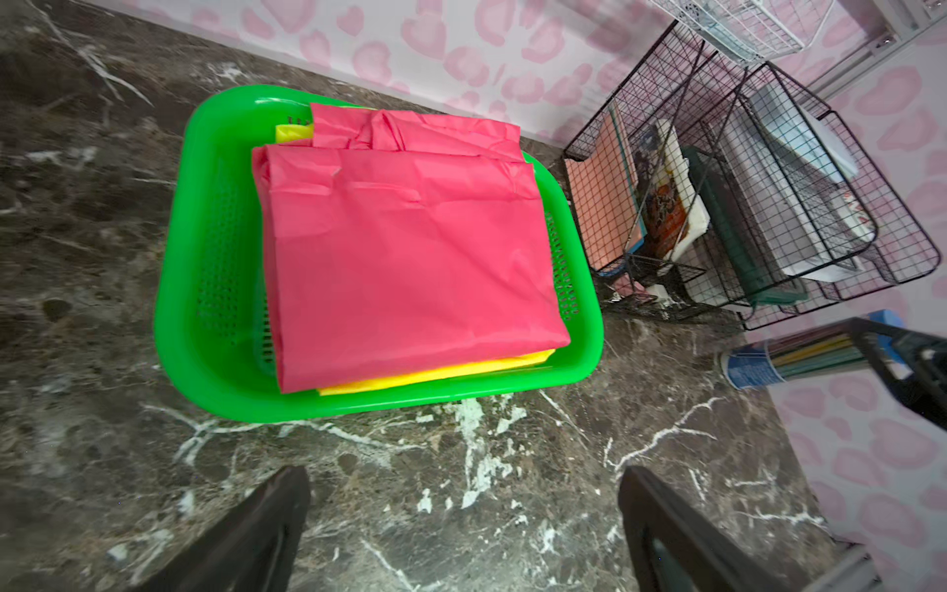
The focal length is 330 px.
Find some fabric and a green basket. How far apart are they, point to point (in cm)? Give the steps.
Fabric: pixel (439, 294), depth ≈ 26.7 cm
Green basket: pixel (212, 323), depth ≈ 24.3 cm
Offset across the image ≈ 16.6 cm
Depth offset = 26.7 - 24.3 = 2.4 cm
Total distance = √(offset across the image² + depth offset²) = √(16.6² + 2.4²) = 16.8 cm
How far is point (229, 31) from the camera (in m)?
0.406
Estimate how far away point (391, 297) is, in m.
0.250
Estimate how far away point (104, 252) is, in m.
0.276
